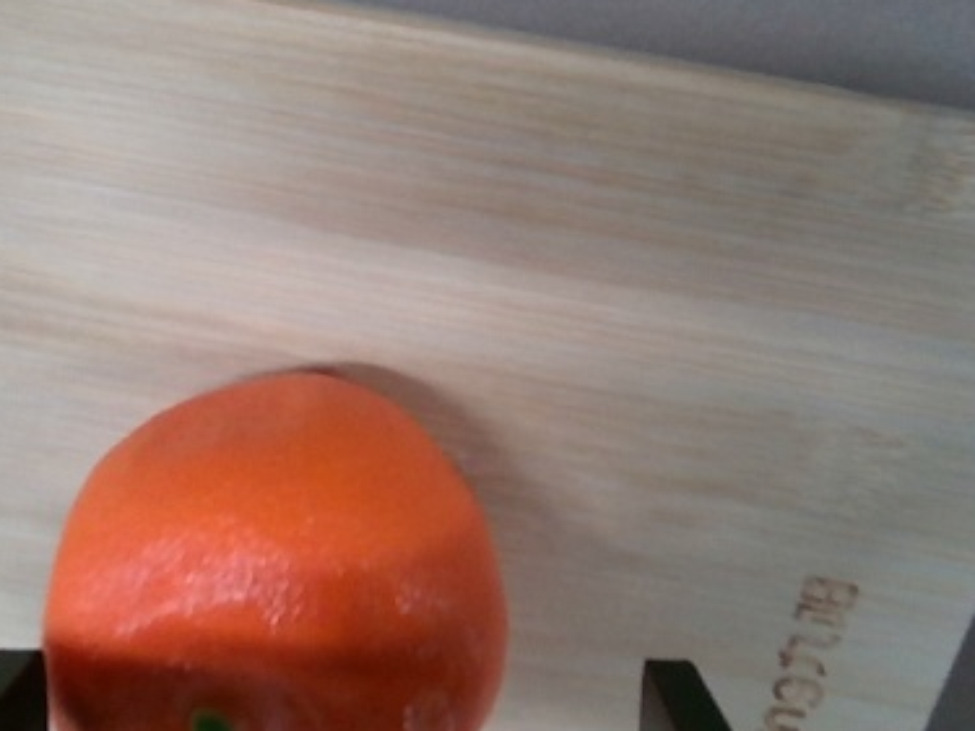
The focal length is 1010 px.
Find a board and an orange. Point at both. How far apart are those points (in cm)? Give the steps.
Board: at (739, 336), depth: about 17.3 cm
Orange: at (276, 615), depth: about 13.9 cm
Gap in the image plane: about 8.4 cm
Depth gap = 17.3 - 13.9 = 3.4 cm
Total distance = sqrt(gap in the image plane^2 + depth gap^2) = sqrt(8.4^2 + 3.4^2) = 9.1 cm
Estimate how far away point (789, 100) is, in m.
0.160
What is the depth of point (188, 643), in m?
0.140
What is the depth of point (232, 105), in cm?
17.0
